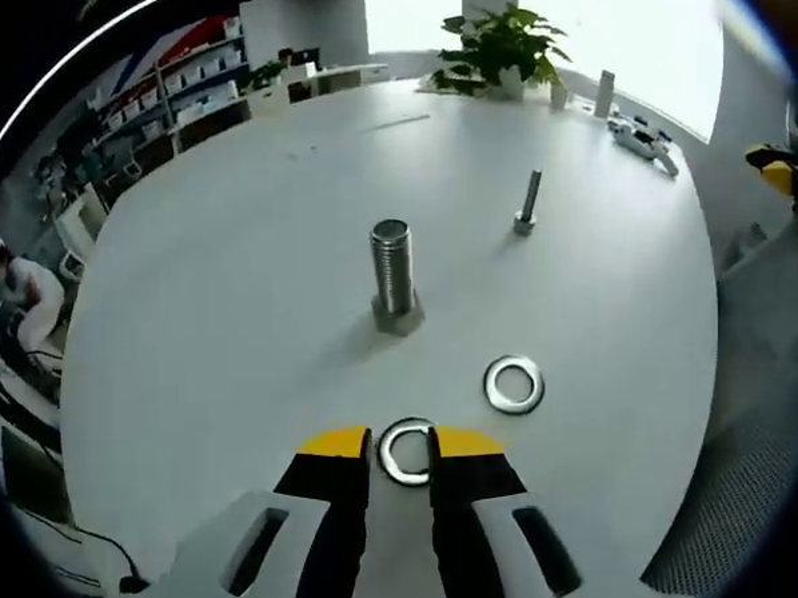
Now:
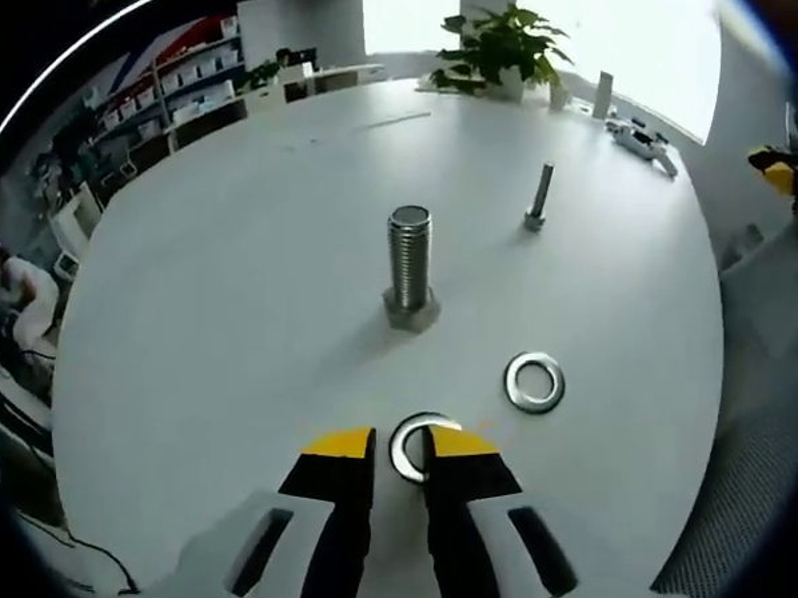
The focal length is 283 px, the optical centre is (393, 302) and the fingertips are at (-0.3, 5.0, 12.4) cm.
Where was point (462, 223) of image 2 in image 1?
[455, 228]
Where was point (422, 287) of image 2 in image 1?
[405, 295]
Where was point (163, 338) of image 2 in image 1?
[168, 343]
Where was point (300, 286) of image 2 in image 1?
[296, 292]
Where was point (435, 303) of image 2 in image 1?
[419, 309]
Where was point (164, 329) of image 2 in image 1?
[169, 334]
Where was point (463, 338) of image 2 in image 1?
[446, 342]
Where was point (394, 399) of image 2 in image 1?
[381, 402]
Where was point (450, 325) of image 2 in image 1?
[433, 330]
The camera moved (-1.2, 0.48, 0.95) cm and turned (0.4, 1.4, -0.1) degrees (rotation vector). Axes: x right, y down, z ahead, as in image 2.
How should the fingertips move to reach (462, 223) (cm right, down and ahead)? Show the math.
Same point in image 1: (455, 228)
Lens distortion: too large to triangulate
Depth by eye ≈ 22.2 cm
Right of the camera ≈ 5.6 cm
Down from the camera ≈ -6.5 cm
Offset = (right, down, depth) − fingertips = (5.6, -6.5, 22.2) − (-0.3, 5.0, 12.4) = (5.9, -11.5, 9.8) cm
If I closed now, would that point be between the fingertips? no
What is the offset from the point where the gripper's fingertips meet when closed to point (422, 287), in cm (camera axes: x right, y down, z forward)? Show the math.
Same point in image 1: (405, 295)
Lens distortion: small
Corrected for the turn = (405, 295) rotated by (-0.4, -1.4, 0.1) degrees = (398, 297)
Disparity in x = 398 − 422 = -24 px
Pixels from centre = 398 − 393 = 5 px
Depth = (focal length × move right − pixels from centre × move ahead) / disparity = (283 × (-1.2) − 5 × 0.95) / (-24) = (-339.6 − 4.75) / (-24) = -344.35 / (-24) = 14.3 cm
Right of the camera = (x − centre x) × depth / focal length = (422 − 393) × 14.3 / 283 = 1.5 cm
Down from the camera = (y − centre y) × depth / focal length = (287 − 302) × 14.3 / 283 = -0.8 cm
Offset = (right, down, depth) − fingertips = (1.5, -0.8, 14.3) − (-0.3, 5.0, 12.4) = (1.8, -5.8, 1.9) cm
If I closed now, would that point be between the fingertips? no
